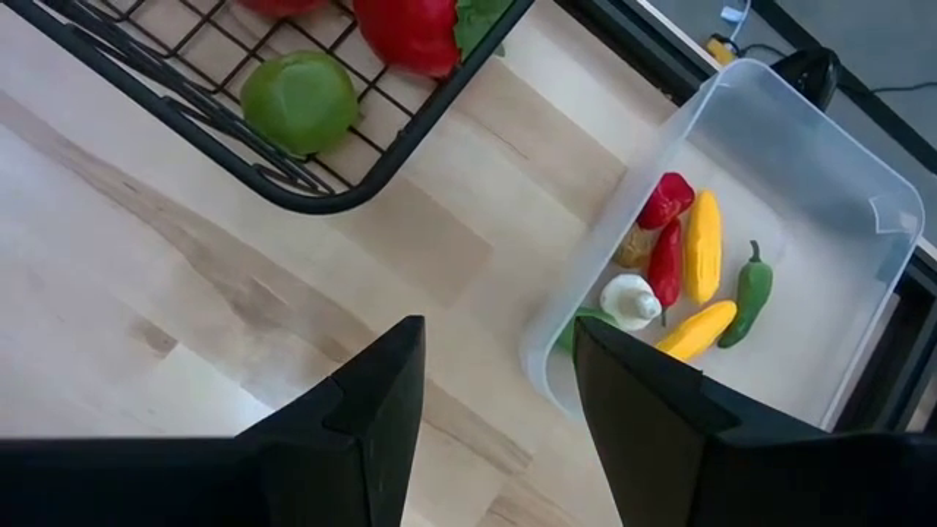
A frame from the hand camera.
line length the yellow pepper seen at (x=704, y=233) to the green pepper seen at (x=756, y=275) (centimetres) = 4
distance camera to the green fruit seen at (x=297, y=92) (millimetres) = 207
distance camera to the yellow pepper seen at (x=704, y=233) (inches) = 10
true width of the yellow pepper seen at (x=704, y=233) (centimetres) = 2
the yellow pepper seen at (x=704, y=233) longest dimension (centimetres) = 6
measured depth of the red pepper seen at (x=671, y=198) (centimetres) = 25
